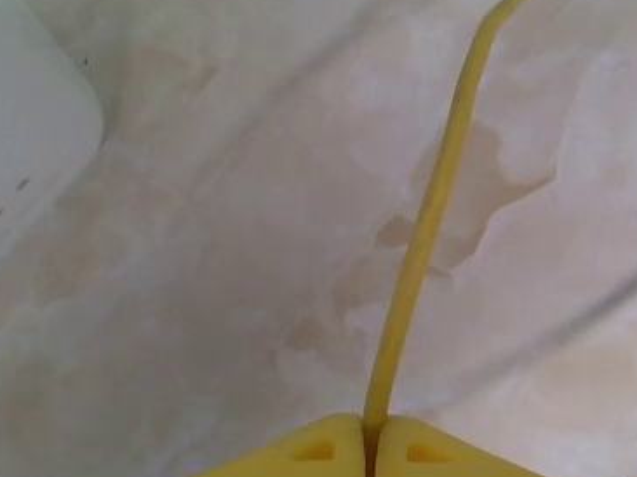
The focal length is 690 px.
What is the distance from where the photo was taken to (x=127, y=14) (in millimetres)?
198

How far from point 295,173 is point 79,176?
6.6cm

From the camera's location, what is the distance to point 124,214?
198mm

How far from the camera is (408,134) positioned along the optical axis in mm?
171

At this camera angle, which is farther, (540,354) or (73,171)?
(73,171)

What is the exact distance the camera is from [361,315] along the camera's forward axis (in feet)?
0.575

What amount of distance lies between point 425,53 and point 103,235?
10.4 cm

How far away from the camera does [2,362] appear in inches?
8.33

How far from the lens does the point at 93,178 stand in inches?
7.94

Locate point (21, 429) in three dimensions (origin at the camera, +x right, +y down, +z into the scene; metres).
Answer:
(-0.087, 0.056, 0.209)

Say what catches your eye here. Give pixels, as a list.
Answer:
- yellow cable (430,199)

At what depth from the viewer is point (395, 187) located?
0.172 meters

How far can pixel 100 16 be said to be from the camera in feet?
0.661

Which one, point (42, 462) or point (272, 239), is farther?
point (42, 462)

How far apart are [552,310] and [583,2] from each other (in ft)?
0.243

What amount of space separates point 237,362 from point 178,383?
0.062 ft

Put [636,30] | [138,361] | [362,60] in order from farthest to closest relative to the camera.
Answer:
1. [138,361]
2. [362,60]
3. [636,30]

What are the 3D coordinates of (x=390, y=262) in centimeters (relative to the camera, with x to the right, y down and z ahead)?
(1.8, 0.6, 17.3)
